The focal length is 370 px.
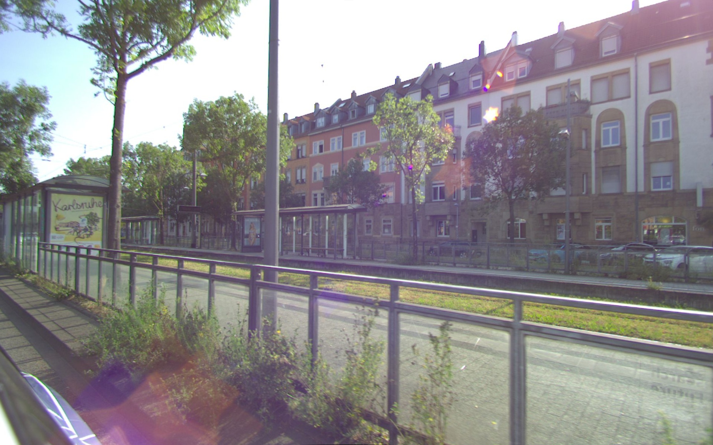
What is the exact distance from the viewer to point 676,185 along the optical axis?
1191 inches

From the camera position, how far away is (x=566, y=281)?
992cm

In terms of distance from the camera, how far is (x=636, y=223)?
89.1ft

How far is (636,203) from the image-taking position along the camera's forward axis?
27.1 m

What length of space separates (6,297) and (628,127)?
35.2m

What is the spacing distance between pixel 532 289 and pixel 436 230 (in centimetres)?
2796

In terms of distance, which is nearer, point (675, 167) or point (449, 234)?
point (675, 167)

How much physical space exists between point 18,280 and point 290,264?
9.50m

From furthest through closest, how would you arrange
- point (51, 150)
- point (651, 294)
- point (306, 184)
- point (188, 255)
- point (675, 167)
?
point (306, 184) > point (675, 167) > point (188, 255) > point (51, 150) > point (651, 294)

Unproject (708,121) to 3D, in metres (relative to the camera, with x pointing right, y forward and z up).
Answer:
(23.86, 24.73, 6.48)

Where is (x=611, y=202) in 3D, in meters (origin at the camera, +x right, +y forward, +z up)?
(19.77, 28.12, 1.40)

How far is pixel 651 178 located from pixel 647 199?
4.91ft

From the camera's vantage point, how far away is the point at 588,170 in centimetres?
2885

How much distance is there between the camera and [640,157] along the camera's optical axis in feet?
88.8

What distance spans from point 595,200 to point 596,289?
2359 cm

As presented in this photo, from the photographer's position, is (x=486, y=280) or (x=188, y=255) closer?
(x=486, y=280)

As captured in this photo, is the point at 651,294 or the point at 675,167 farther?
the point at 675,167

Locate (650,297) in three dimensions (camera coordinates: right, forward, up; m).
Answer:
(6.96, 8.61, -1.71)

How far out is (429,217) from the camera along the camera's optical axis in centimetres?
3741

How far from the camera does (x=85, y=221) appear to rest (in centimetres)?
1014

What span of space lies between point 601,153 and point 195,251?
31360 millimetres

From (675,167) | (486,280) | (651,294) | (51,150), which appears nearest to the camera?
(651,294)

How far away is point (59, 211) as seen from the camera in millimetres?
9695
